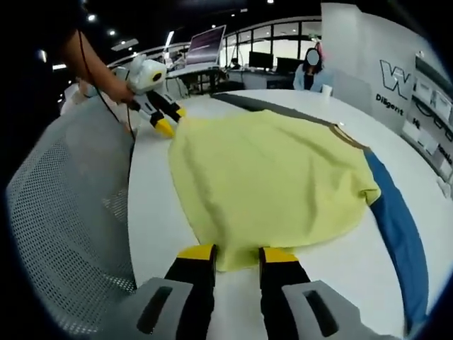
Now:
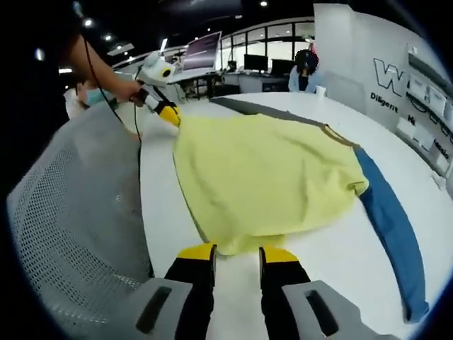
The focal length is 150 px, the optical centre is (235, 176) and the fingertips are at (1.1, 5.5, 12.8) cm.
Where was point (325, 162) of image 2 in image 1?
[335, 165]
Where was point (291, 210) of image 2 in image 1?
[297, 220]
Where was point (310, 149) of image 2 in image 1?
[319, 149]
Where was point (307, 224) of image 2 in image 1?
[314, 236]
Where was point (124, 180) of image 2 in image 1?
[119, 178]
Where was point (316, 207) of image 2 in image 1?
[325, 217]
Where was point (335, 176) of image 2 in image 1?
[346, 180]
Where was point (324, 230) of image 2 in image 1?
[332, 243]
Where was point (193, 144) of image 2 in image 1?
[191, 143]
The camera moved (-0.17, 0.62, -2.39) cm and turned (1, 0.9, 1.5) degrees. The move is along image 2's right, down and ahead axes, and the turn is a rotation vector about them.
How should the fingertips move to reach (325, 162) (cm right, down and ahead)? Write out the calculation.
Match in image 1: (335, 165)
Lens distortion: too large to triangulate
Depth ≈ 24.0 cm
Right of the camera ≈ 16.6 cm
Down from the camera ≈ -2.7 cm
From the fingertips = (right, down, depth) - fingertips = (16.6, -2.7, 24.0) - (1.1, 5.5, 12.8) = (15.5, -8.2, 11.2) cm
Between the fingers? no
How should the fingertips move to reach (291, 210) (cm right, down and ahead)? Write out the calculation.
Match in image 1: (297, 220)
Lens distortion: too large to triangulate
Depth ≈ 16.8 cm
Right of the camera ≈ 6.8 cm
Down from the camera ≈ 4.1 cm
From the fingertips = (right, down, depth) - fingertips = (6.8, 4.1, 16.8) - (1.1, 5.5, 12.8) = (5.7, -1.4, 4.0) cm
Between the fingers? no
